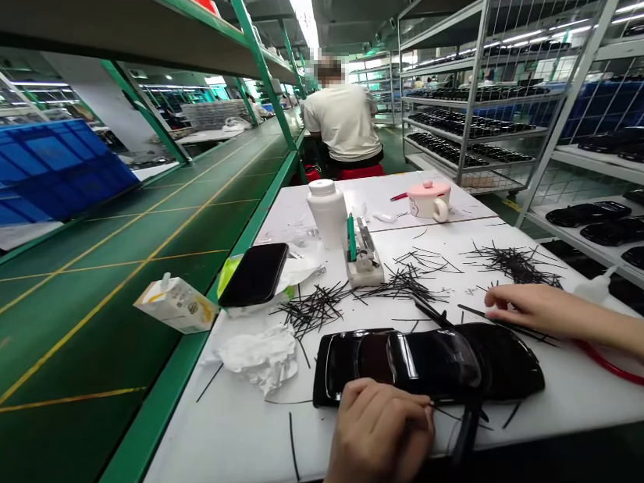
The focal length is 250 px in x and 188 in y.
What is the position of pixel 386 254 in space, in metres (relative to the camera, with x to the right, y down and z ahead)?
(0.128, 0.033, 0.473)

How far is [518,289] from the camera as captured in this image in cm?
26.0

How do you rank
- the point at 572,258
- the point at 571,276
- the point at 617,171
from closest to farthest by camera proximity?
the point at 571,276, the point at 617,171, the point at 572,258

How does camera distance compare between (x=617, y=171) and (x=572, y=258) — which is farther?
(x=572, y=258)

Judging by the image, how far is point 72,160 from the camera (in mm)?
1060

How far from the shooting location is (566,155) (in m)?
0.56

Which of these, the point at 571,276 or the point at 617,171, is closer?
the point at 571,276

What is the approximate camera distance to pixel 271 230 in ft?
2.21

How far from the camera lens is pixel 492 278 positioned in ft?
1.20

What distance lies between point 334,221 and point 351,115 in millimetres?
1354

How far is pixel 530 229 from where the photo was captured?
110.9 cm

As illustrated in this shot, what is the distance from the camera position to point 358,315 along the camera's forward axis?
36.9 centimetres

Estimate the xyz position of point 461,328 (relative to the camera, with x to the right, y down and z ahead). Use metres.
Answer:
(0.167, 0.140, 0.277)

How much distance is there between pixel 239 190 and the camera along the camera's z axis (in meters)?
1.00

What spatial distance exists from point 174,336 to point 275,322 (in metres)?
0.16

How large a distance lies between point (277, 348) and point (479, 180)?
2.01m

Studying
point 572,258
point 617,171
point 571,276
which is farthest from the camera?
point 572,258

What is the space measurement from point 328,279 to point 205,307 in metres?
0.20

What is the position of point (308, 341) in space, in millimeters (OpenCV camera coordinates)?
(-15, 178, 352)

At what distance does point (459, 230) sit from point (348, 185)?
1.611ft

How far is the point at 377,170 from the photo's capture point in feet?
5.63

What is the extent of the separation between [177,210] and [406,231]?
2.531ft
